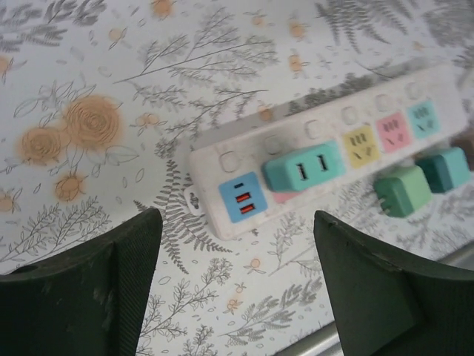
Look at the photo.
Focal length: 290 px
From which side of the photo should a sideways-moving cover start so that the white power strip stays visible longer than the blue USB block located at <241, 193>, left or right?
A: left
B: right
A: left
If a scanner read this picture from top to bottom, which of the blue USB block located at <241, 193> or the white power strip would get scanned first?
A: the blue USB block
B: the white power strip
B: the white power strip
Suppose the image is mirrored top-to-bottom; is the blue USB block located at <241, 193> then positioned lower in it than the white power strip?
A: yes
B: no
B: no
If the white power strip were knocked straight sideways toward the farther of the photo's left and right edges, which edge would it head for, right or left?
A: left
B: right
A: left
